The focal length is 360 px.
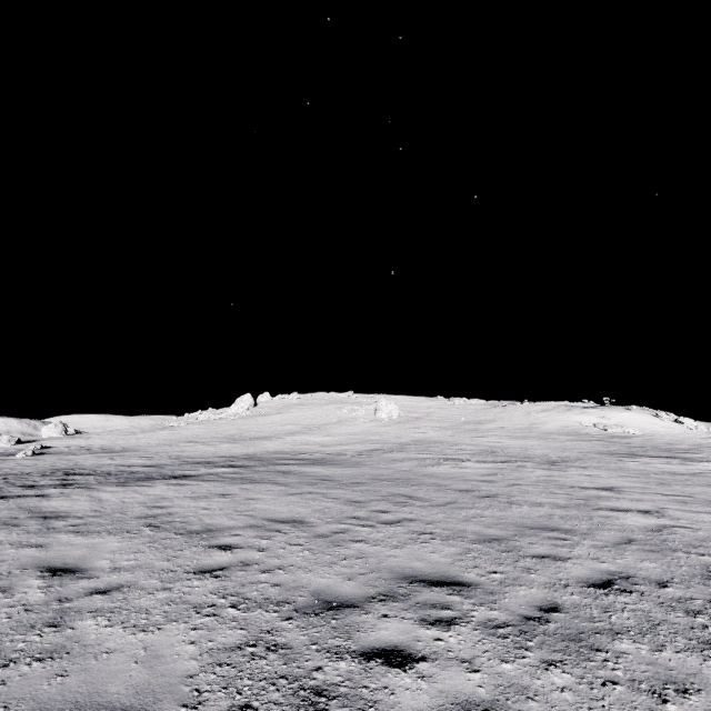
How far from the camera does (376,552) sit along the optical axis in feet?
20.7

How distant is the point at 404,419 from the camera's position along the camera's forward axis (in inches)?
1642

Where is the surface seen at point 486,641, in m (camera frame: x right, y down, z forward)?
(1.38, 3.02, 3.75)

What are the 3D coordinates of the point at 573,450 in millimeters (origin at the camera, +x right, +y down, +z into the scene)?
(14047, 6112, 22875)

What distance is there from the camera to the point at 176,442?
34.2 metres

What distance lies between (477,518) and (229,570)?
232 inches

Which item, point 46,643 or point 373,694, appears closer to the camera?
point 373,694

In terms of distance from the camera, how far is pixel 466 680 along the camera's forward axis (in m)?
3.17

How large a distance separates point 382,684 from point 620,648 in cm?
256

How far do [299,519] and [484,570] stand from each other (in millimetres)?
4385

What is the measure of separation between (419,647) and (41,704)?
3268mm

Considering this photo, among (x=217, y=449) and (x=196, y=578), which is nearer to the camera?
(x=196, y=578)

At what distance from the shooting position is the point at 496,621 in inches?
163

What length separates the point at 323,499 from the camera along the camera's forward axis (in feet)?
34.4

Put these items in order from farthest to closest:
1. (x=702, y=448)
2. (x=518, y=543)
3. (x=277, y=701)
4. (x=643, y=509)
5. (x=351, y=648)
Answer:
(x=702, y=448)
(x=643, y=509)
(x=518, y=543)
(x=351, y=648)
(x=277, y=701)

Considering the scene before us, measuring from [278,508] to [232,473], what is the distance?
23.1 ft

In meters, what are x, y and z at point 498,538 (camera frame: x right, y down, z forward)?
(2.89, 3.70, 7.21)

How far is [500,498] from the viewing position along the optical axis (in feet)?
35.5

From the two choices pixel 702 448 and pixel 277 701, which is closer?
pixel 277 701

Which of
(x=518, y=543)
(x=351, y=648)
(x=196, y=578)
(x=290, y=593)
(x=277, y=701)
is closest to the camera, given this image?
(x=277, y=701)

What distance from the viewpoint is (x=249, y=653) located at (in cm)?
350

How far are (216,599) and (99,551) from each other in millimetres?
3128

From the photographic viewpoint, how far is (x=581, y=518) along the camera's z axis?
8.78 meters
